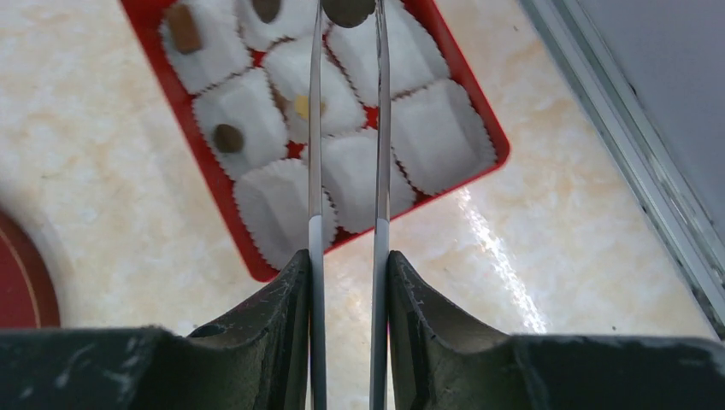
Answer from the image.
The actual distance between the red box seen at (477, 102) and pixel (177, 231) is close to 10.9 in.
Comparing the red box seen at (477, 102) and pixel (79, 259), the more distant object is pixel (79, 259).
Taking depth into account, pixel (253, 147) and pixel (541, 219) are 9.7 in apart.
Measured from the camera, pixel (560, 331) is 11.6 in away.
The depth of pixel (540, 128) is 11.6 in.
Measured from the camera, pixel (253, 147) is 12.5 in away.
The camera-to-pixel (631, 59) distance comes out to 11.0 in.
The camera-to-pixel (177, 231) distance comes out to 13.1 in.
